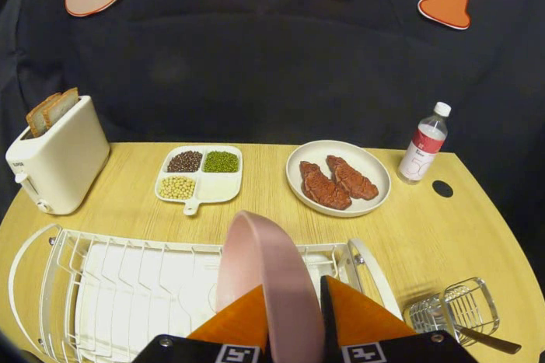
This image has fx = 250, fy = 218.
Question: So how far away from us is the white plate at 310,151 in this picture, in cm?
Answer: Its depth is about 51.8cm.

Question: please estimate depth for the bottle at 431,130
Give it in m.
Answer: Maybe 0.405m.

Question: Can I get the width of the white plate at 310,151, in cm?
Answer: roughly 19.4cm

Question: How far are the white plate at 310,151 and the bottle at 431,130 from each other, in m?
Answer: Roughly 0.244m.

